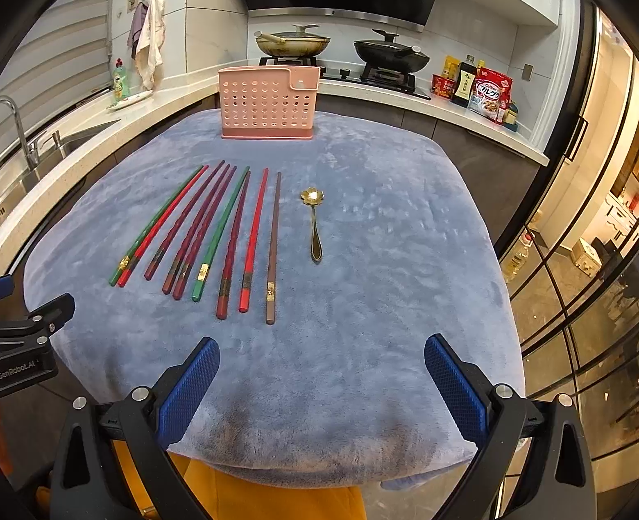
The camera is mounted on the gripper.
The blue-grey plush cloth at (383, 260) appears at a camera distance of 10 in.
The range from the camera to the small gold spoon at (314, 223) is 11 in.
As the crow flies, the blue-grey plush cloth at (383, 260) to the small gold spoon at (314, 223) is 4 in.
The pink perforated utensil holder at (267, 104) and pixel (523, 314) differ in depth, and the closer of them is the pink perforated utensil holder at (267, 104).
Measured from the camera, pixel (267, 162) is 15 in away.
In this image, the depth of pixel (306, 156) is roughly 16 in.
